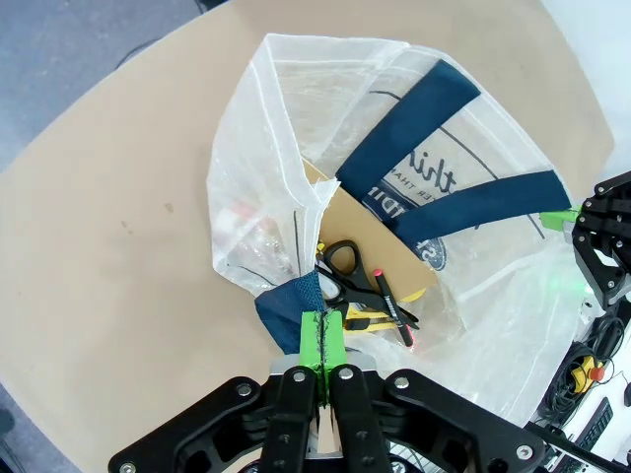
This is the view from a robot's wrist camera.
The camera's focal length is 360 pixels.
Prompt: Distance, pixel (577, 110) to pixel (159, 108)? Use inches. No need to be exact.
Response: About 30 inches.

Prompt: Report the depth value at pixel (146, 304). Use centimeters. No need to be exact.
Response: About 39 centimeters.

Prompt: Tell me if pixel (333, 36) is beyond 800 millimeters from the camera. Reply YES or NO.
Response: NO.

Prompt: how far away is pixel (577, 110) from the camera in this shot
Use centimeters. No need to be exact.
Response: About 56 centimeters.

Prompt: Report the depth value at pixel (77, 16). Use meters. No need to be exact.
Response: About 1.05 meters.

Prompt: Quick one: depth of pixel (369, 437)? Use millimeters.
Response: About 76 millimeters.

